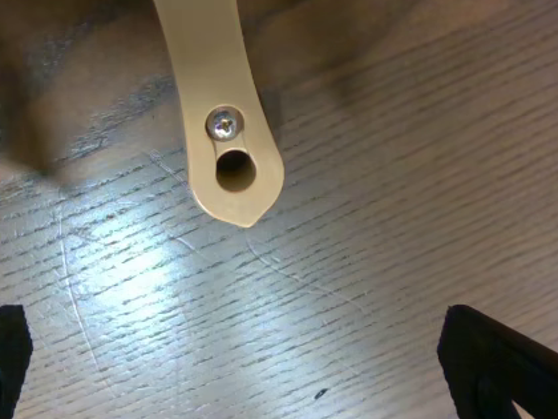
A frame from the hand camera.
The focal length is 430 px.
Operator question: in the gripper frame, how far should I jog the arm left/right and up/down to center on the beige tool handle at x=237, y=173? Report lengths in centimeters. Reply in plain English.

The alignment correction needed for the beige tool handle at x=237, y=173 in the end effector's frame is 0.1 centimeters to the right and 2.6 centimeters up.

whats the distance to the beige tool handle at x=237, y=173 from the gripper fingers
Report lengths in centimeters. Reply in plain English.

The straight-line distance between the gripper tips and the beige tool handle at x=237, y=173 is 4.2 centimeters.

